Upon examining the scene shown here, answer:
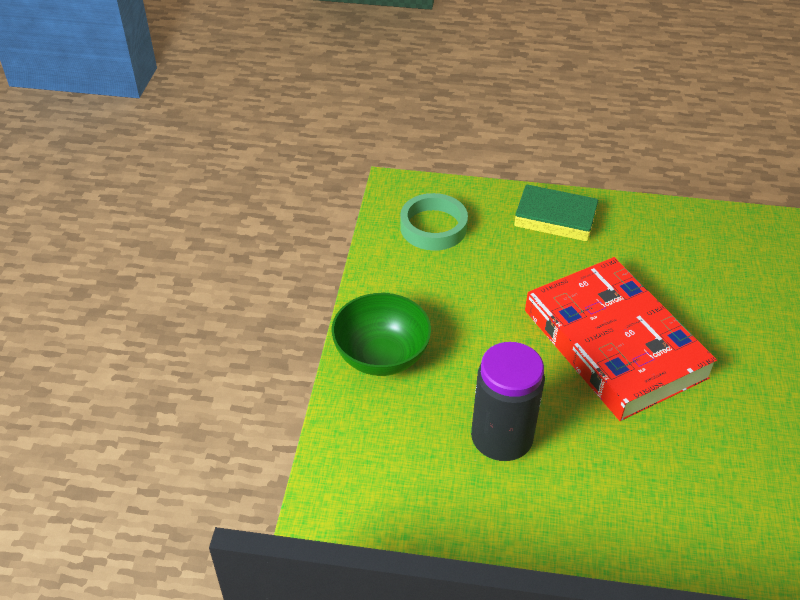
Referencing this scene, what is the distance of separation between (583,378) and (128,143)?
2.037 metres

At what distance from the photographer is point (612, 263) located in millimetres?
1251

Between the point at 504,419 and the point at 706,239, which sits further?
the point at 706,239

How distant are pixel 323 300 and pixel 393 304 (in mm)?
1192

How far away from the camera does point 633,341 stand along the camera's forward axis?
115.6cm

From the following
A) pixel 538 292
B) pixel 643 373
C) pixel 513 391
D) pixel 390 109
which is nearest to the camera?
pixel 513 391

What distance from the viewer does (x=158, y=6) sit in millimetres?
3367

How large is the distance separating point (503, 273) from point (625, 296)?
17.2cm

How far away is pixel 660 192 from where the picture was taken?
2.674 metres

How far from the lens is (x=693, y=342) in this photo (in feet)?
3.792

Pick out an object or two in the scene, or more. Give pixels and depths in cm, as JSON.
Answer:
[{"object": "sponge", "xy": [556, 212], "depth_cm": 133.7}, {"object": "book", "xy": [619, 337], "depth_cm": 116.1}]

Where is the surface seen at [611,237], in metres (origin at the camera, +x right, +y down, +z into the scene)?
(0.303, -0.090, 1.339)

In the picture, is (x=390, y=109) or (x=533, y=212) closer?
(x=533, y=212)

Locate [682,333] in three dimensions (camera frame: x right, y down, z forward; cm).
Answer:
(35.3, 4.2, 116.6)

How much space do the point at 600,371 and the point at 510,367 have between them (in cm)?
17.7

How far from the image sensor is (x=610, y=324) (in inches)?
46.27

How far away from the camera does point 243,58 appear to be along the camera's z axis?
313.7 centimetres

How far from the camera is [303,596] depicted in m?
0.834
